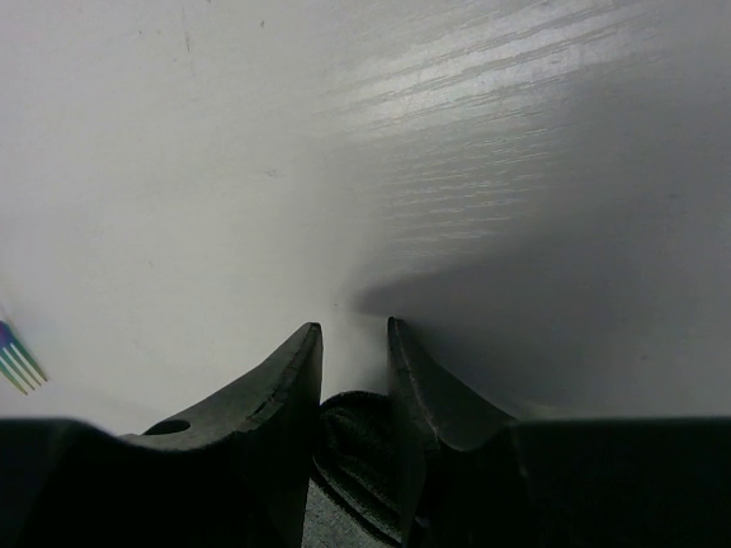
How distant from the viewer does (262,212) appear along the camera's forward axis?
16.0cm

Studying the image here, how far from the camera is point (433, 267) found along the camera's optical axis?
5.15 inches

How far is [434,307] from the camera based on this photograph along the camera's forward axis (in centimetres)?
13.7

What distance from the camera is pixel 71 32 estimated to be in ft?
0.569

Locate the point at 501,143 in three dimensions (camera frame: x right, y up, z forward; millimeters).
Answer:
(29, 28, 105)

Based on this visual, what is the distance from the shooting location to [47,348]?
363 mm

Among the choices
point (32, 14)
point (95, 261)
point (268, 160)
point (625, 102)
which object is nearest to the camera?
point (625, 102)

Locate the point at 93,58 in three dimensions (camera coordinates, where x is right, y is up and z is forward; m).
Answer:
(-0.095, 0.075, 0.173)

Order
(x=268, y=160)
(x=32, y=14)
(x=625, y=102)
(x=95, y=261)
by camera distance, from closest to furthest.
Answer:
(x=625, y=102)
(x=268, y=160)
(x=32, y=14)
(x=95, y=261)

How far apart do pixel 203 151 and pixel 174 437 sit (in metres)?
0.116

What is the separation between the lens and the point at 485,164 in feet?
0.359

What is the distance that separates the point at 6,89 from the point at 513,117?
0.228m

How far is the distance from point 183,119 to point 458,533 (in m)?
0.150

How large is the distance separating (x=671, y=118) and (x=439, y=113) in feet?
0.148

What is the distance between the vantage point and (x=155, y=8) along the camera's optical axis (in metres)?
0.145

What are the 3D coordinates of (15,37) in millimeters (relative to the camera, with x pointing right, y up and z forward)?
(-138, 93, 196)

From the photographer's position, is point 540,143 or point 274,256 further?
point 274,256

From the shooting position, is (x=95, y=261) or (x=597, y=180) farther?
(x=95, y=261)

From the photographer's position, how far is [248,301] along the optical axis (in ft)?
0.615

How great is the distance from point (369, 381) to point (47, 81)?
6.79 inches

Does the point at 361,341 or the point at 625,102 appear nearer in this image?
the point at 625,102

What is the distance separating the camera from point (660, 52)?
0.270 feet

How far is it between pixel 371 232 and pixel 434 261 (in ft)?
0.065
